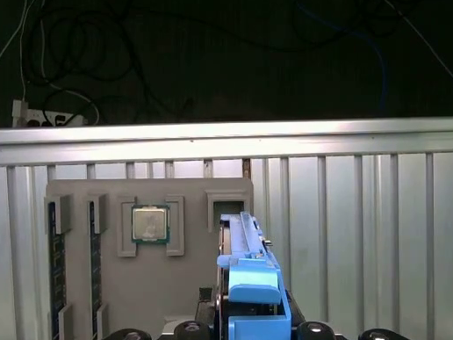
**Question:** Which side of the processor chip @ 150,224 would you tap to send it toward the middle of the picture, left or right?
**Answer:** Left

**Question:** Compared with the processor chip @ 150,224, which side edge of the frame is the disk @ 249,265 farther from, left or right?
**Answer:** Left

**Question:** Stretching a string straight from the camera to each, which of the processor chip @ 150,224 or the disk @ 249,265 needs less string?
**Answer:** The disk

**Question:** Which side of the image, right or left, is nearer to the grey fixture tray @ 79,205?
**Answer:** Left

